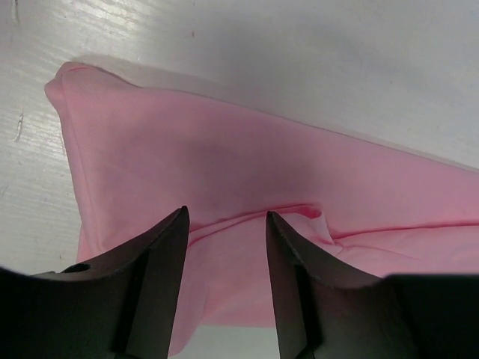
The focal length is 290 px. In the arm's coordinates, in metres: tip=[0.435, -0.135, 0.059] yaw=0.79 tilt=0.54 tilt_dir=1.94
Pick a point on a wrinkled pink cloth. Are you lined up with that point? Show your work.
Wrinkled pink cloth: pixel (225, 157)
Going straight down, the gripper lands at: (213, 182)
Error right in the image ≈ 0.009 m
Error up in the image ≈ 0.017 m
Image right, in the arm's axes = (cos(yaw), sin(yaw)) = (cos(0.79), sin(0.79)) = (0.704, 0.710)
Image up, in the arm's axes = (-sin(yaw), cos(yaw)) = (-0.710, 0.704)
Move = error right × image right + error up × image up = 0.009 × (0.704, 0.710) + 0.017 × (-0.710, 0.704) = (-0.006, 0.018) m
Goal = tip + move = (0.435, -0.135) + (-0.006, 0.018) = (0.429, -0.117) m
Length of the move = √((-0.006)² + 0.018²) = 0.019 m
Lined up (within 0.02 m)? 0.019 < 0.02, so yes
